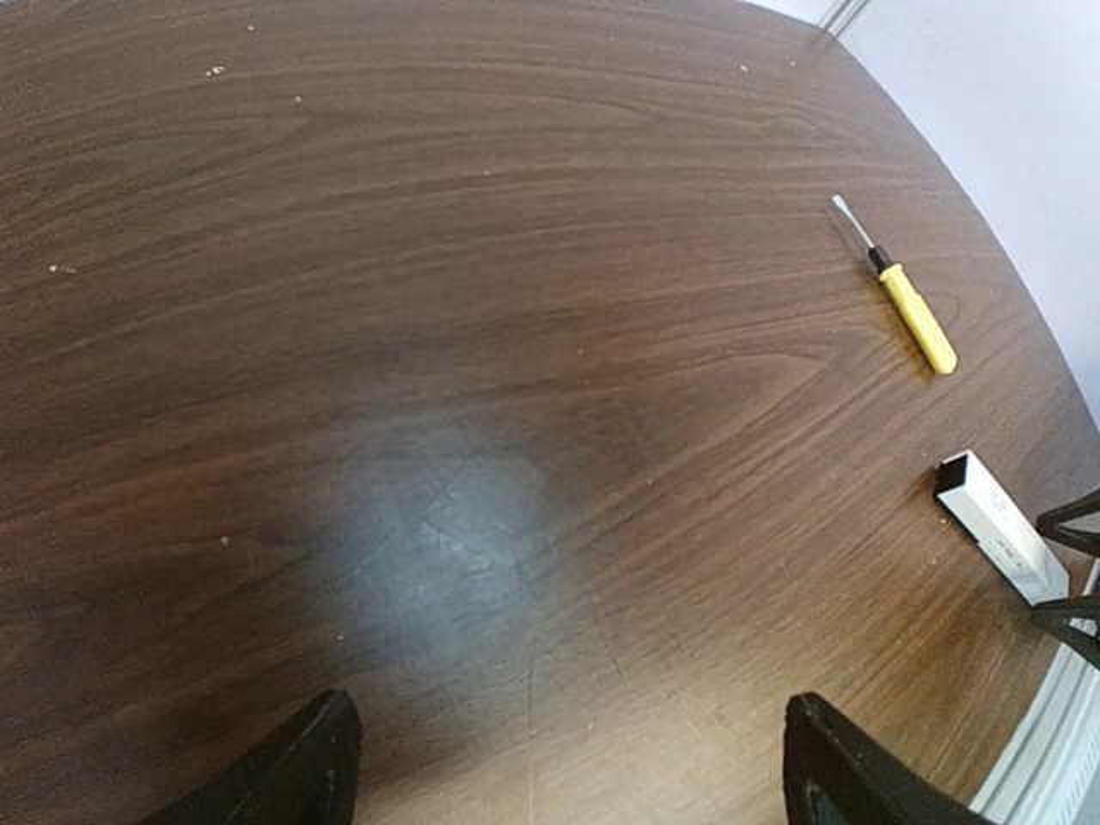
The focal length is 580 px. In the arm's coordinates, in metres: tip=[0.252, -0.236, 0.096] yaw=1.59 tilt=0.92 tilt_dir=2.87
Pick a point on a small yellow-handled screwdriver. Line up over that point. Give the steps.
Small yellow-handled screwdriver: at (906, 299)
Where the gripper would land: (470, 709)
Offset right in the picture: about 0.272 m
Offset up in the picture: about 0.236 m
Picture right, in the arm's axes = (cos(yaw), sin(yaw)) = (cos(1.59), sin(1.59)) = (-0.019, 1.000)
Picture up, in the arm's axes = (-sin(yaw), cos(yaw)) = (-1.000, -0.019)
Move = offset right * picture right + offset up * picture up = 0.272 * (-0.019, 1.000) + 0.236 * (-1.000, -0.019) = (-0.241, 0.268) m
New position = tip + move = (0.252, -0.236) + (-0.241, 0.268) = (0.011, 0.032) m
Distance to move = sqrt((-0.241)^2 + 0.268^2) = 0.360 m
Lined up already (within 0.02 m)? 0.360 >= 0.02, so no
